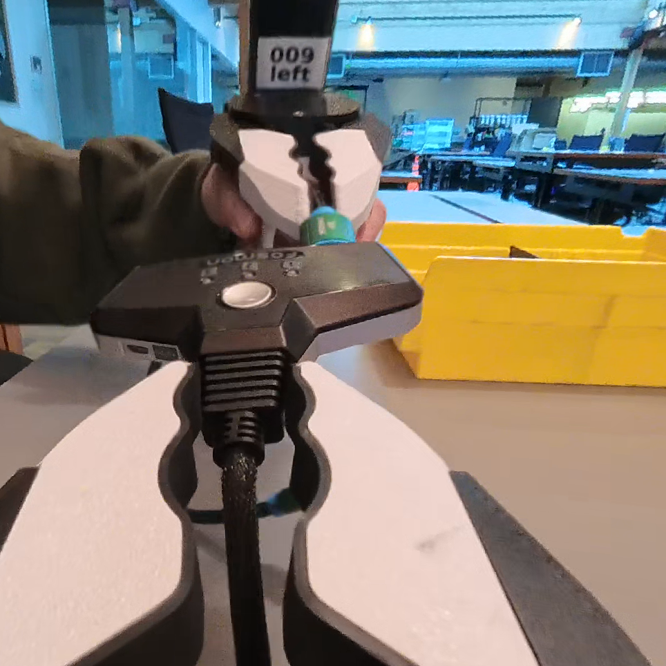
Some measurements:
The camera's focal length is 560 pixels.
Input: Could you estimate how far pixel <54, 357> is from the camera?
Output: 465 mm.
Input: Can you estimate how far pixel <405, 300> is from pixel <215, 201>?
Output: 205 mm.
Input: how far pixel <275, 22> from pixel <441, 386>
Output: 285 mm.
